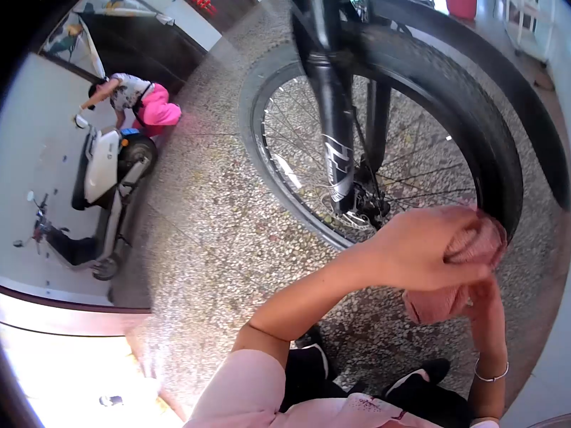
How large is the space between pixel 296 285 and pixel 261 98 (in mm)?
324

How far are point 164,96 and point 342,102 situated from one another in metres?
1.93

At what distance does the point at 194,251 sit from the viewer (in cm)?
108.9

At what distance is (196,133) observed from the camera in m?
1.41

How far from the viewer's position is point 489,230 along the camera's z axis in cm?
13.2

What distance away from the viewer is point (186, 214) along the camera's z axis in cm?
119.7

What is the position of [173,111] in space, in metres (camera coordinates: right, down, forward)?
(-1.018, -0.903, 1.619)

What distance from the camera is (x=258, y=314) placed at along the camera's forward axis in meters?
0.28

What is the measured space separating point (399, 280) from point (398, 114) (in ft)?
2.48

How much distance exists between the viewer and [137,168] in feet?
5.15

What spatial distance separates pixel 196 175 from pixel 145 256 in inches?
28.77

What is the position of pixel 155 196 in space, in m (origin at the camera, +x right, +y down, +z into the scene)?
(-1.033, -0.151, 1.518)

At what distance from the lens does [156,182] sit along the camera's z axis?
153.3cm

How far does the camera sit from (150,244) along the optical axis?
1.40 meters

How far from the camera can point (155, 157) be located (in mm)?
1617

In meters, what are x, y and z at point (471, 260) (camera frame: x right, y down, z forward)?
(0.164, 0.040, 0.140)

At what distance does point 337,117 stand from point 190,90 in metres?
2.18
